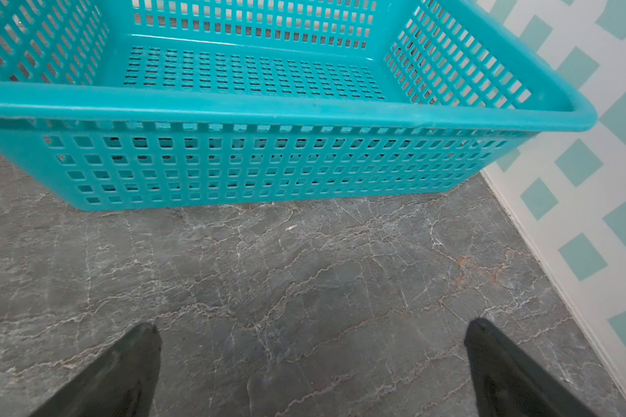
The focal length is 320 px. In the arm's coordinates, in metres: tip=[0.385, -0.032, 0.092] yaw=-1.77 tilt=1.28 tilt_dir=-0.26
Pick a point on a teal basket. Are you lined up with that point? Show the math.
Teal basket: pixel (208, 102)
Going straight down, the gripper lands at: (276, 415)
Gap right in the image: about -0.047 m
Gap up in the image: about 0.067 m
Image right, in the arm's axes = (cos(yaw), sin(yaw)) = (cos(-1.77), sin(-1.77)) = (-0.198, -0.980)
Image up, in the arm's axes = (-sin(yaw), cos(yaw)) = (0.980, -0.198)
Move = gap right * image right + gap up * image up = -0.047 * (-0.198, -0.980) + 0.067 * (0.980, -0.198) = (0.075, 0.033) m
Target = tip + move = (0.385, -0.032) + (0.075, 0.033) = (0.460, 0.001) m
Distance to move = sqrt(0.075^2 + 0.033^2) = 0.082 m
Lined up (within 0.02 m)? 0.082 >= 0.02, so no
